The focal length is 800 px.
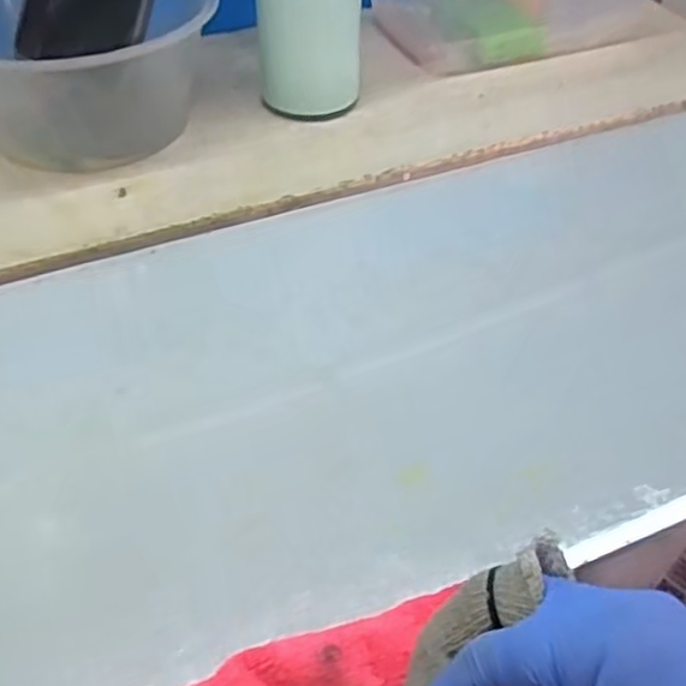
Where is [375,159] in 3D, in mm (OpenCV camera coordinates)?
(19, -109, 471)

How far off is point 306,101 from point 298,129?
0.02 metres

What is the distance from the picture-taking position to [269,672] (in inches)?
9.89

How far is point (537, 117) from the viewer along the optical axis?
20.04 inches

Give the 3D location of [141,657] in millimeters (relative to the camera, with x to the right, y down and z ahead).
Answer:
(-141, 220, 572)

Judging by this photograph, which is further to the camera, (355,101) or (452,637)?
(355,101)

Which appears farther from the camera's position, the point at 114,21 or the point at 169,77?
the point at 169,77

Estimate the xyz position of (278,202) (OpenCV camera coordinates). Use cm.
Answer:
(-3.6, -7.8, 44.3)

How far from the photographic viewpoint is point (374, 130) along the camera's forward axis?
19.59 inches

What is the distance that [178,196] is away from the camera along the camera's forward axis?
1.441ft

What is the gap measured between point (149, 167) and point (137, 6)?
8.7 cm

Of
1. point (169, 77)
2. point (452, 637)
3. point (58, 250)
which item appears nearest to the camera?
point (452, 637)

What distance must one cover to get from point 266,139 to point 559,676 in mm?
364

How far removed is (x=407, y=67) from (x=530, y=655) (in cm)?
44.8

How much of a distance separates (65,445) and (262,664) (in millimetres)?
337

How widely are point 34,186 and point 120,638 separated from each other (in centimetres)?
31.5

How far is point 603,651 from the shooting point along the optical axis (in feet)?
0.63

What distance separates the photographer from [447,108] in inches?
20.44

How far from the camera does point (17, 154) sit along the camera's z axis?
0.46 metres

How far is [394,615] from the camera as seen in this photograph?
258mm

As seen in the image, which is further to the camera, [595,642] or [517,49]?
[517,49]

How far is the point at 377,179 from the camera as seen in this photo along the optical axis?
461 millimetres

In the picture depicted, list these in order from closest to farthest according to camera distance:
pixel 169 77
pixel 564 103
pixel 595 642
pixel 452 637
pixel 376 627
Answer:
1. pixel 595 642
2. pixel 452 637
3. pixel 376 627
4. pixel 169 77
5. pixel 564 103
